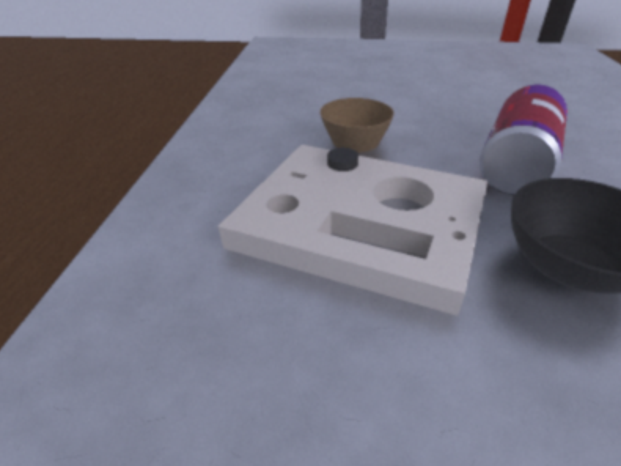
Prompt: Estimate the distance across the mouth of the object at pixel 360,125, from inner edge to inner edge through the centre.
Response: 7.8 cm

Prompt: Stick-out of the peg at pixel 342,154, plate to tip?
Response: 0.9 cm

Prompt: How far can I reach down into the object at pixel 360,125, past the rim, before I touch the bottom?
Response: 3.0 cm

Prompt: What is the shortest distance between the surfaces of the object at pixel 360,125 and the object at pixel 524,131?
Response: 9.9 cm

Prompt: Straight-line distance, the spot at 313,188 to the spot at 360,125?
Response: 16.9 cm

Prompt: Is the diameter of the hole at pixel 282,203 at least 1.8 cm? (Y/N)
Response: Y

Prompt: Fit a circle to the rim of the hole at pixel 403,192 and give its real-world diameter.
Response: 5.0 cm

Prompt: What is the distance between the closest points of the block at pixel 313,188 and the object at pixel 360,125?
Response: 3.3 cm

